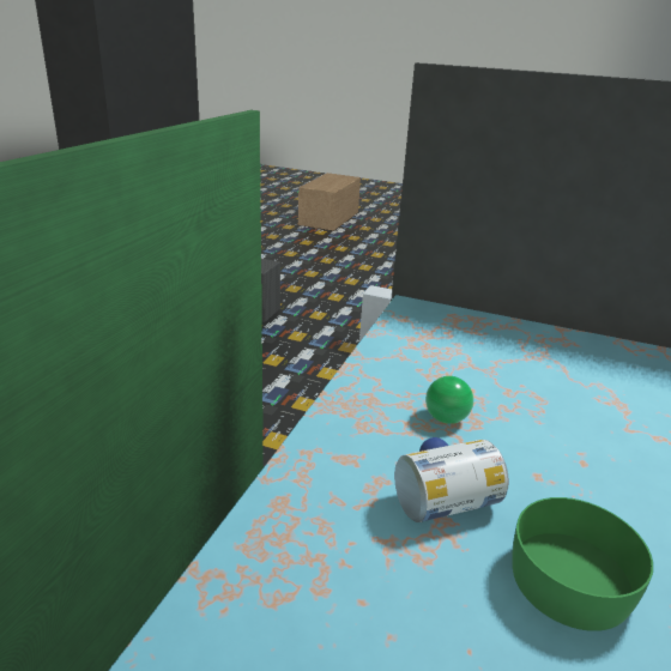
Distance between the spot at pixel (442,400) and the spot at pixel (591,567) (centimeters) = 26.8 cm
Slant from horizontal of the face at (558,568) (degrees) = 0 degrees
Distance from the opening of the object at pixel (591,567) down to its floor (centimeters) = 4.7 cm
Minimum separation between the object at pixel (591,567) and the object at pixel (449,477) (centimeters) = 3.5 cm
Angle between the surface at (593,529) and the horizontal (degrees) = 84 degrees
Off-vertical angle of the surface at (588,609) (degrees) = 3 degrees
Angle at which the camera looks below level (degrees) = 28 degrees
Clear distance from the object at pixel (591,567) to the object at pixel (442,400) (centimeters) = 18.9 cm
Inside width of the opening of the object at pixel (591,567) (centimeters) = 12.3 cm
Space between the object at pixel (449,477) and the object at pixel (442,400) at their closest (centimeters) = 8.5 cm
